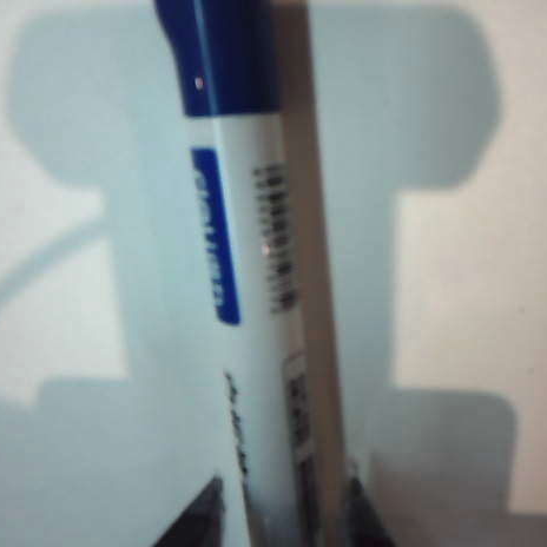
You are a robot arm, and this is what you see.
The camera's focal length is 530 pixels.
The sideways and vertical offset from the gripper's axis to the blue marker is 0.007 m left and 0.073 m up.
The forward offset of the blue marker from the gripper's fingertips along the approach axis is 0.019 m.
